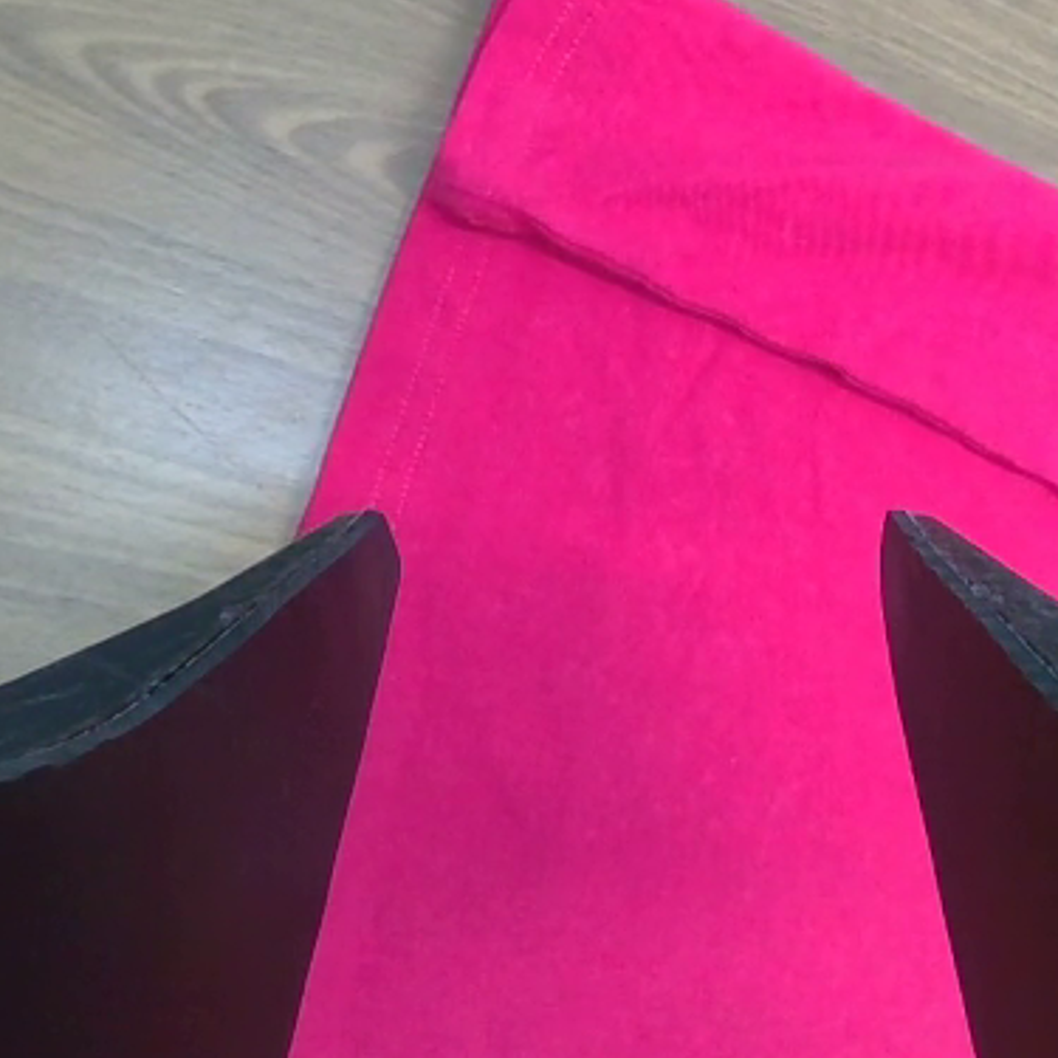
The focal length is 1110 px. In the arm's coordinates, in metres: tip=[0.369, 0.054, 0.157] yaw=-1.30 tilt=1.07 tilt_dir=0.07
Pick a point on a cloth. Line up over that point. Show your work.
Cloth: at (718, 311)
Spot straight below the gripper: (471, 555)
Error right in the picture ≈ 0.065 m
Error up in the picture ≈ 0.067 m
Picture right, in the arm's axes = (cos(yaw), sin(yaw)) = (cos(-1.30), sin(-1.30)) = (0.267, -0.964)
Picture up, in the arm's axes = (-sin(yaw), cos(yaw)) = (0.964, 0.267)
Move = error right × picture right + error up × picture up = 0.065 × (0.267, -0.964) + 0.067 × (0.964, 0.267) = (0.082, -0.045) m
New position = tip + move = (0.369, 0.054) + (0.082, -0.045) = (0.451, 0.009) m
Length of the move = √(0.082² + (-0.045)²) = 0.094 m
Lined up before moving (within 0.02 m)? 0.094 ≥ 0.02, so no
